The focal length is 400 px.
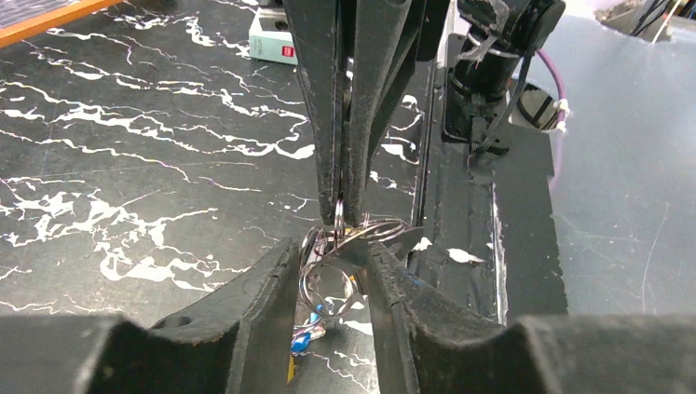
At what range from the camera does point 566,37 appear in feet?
1.907

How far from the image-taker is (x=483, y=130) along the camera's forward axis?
15.79 inches

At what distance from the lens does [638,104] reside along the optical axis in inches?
19.70

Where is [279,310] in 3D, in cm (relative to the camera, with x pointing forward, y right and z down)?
(9.1, -1.5, 2.6)

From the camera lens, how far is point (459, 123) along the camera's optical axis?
0.418 m

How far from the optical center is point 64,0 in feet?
1.454

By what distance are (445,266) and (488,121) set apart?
17.7cm

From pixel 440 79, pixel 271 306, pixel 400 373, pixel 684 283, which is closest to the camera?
pixel 400 373

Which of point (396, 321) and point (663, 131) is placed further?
point (663, 131)

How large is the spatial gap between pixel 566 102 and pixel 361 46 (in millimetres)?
427

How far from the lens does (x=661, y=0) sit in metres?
0.584

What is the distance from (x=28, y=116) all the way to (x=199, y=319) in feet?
1.285

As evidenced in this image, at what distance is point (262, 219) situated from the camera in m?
0.321

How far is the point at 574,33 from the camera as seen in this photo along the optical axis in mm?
592

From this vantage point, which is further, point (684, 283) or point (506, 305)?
point (684, 283)

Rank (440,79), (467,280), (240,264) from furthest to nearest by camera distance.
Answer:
(440,79) > (467,280) > (240,264)

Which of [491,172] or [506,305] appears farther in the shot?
[491,172]

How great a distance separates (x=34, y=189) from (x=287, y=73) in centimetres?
25.8

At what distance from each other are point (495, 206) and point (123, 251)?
1.006 feet

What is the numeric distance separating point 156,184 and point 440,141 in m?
0.267

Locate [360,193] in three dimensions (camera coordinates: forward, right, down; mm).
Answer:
(141, 4, -1)

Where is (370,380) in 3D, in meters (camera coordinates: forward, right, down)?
(0.259, 0.014, 0.118)

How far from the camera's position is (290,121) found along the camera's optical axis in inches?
15.49
